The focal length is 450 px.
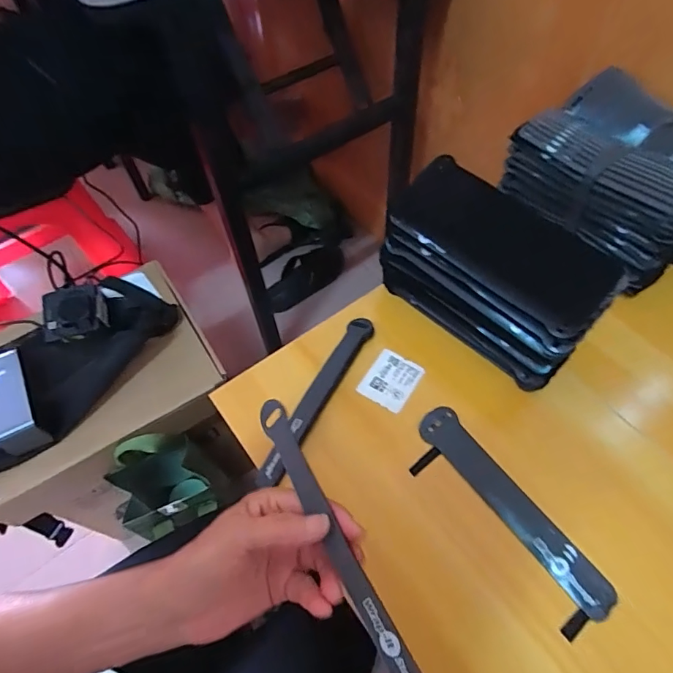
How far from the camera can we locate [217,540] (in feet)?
0.878

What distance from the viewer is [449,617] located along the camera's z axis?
34.1 cm

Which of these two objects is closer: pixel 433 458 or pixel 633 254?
pixel 433 458

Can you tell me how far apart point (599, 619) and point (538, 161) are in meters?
0.449

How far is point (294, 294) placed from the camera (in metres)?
1.202

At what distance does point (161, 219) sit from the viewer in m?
1.383

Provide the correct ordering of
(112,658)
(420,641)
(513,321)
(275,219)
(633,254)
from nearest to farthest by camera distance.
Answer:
(112,658) → (420,641) → (513,321) → (633,254) → (275,219)

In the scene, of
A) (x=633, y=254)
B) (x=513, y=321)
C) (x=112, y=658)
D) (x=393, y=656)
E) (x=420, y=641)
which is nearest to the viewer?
(x=393, y=656)

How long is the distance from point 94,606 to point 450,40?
87.1cm

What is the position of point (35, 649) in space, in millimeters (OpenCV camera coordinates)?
(-182, 190, 281)

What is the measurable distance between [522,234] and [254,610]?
0.362 meters

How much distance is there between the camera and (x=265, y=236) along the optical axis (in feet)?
3.892

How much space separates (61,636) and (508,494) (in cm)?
33.9

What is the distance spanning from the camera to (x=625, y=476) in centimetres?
39.3

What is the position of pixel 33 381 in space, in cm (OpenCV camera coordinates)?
(-42.3, 6.2, 64.4)

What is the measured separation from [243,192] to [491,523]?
1.159 meters

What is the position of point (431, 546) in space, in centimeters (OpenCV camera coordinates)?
(7.9, 17.3, 36.9)

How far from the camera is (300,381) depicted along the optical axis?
503mm

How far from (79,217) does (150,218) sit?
547 mm

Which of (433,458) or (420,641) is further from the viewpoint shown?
(433,458)

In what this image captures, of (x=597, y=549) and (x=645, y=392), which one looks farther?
(x=645, y=392)

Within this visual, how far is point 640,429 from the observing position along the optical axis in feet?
1.367

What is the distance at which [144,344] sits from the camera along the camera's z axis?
0.666 meters
